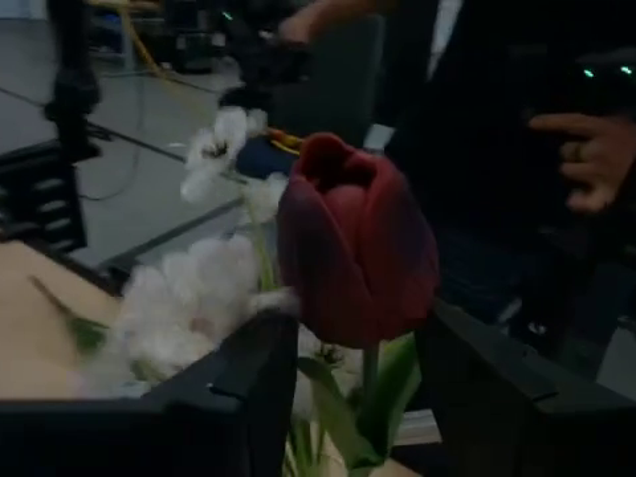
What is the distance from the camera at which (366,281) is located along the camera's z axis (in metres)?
0.091

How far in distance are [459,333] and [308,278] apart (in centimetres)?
3.2

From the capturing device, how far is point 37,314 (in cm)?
49.5

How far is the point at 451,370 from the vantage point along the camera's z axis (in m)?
0.085

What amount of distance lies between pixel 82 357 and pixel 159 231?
1.840m

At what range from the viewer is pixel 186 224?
2.277 meters

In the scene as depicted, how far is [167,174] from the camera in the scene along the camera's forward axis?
2.802 m

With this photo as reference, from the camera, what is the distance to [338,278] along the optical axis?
90 mm

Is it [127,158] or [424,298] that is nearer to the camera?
[424,298]

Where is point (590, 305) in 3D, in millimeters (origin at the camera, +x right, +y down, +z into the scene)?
(141, 35, 218)

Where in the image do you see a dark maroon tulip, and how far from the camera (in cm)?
[353, 239], 9.1 cm

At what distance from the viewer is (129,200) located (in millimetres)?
2441

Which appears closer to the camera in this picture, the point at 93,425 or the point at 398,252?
the point at 93,425

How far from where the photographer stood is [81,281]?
55.5 cm

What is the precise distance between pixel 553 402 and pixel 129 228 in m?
2.352

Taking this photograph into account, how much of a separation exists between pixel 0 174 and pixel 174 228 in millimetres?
1499

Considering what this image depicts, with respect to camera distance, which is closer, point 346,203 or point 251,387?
point 251,387

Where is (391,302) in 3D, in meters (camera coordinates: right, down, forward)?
(0.016, 0.014, 0.092)
